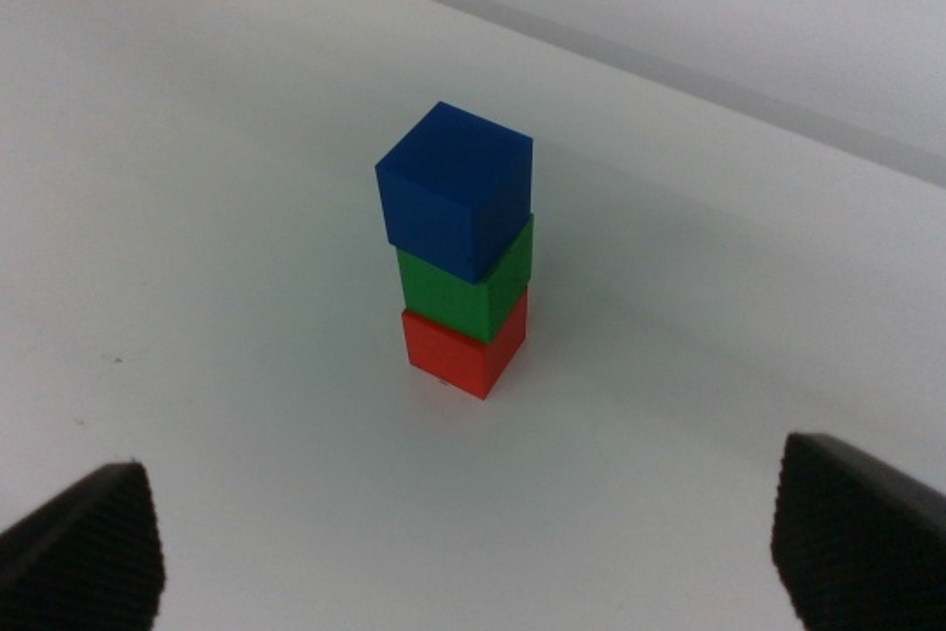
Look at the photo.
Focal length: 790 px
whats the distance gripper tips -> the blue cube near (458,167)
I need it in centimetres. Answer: 24.0 centimetres away.
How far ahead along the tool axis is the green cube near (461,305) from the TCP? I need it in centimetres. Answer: 26.7 centimetres.
